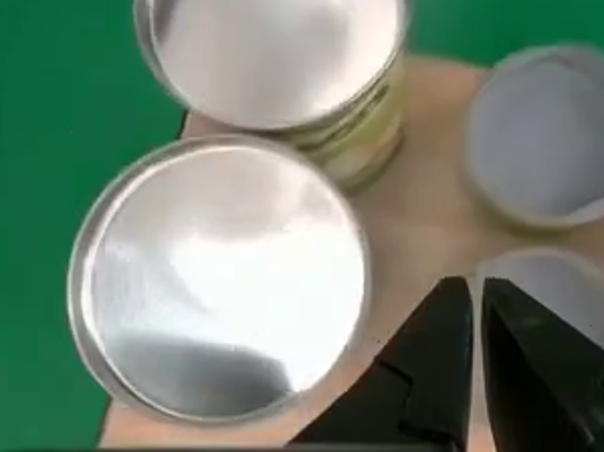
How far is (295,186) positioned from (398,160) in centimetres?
10.1

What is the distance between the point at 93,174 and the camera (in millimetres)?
311

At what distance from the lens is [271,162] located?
0.505ft

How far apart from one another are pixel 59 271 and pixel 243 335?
179 millimetres

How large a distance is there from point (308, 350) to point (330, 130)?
0.055 meters

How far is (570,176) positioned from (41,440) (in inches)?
9.47

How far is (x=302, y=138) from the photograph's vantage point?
0.164 metres

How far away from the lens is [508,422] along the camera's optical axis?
0.268 ft

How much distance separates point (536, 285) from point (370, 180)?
71mm

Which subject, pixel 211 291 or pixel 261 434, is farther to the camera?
pixel 261 434

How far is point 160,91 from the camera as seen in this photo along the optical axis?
0.312 m

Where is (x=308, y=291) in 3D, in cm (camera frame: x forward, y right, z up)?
(15.2, 0.2, -1.5)

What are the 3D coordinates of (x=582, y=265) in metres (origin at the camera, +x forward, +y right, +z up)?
(0.201, 0.090, -0.013)

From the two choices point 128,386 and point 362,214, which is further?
point 362,214

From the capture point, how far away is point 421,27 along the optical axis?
298mm

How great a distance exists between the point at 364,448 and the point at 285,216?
11.8cm

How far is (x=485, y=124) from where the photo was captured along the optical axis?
0.213 m

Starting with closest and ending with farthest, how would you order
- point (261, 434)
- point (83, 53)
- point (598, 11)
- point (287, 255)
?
1. point (287, 255)
2. point (261, 434)
3. point (598, 11)
4. point (83, 53)

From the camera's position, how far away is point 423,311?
9.0 centimetres

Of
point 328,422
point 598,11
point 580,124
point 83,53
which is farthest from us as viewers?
point 83,53

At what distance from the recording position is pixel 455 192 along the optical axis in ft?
0.790

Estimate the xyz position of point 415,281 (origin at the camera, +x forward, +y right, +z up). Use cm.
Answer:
(23.9, 4.2, -2.0)

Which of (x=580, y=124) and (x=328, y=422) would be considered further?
(x=580, y=124)
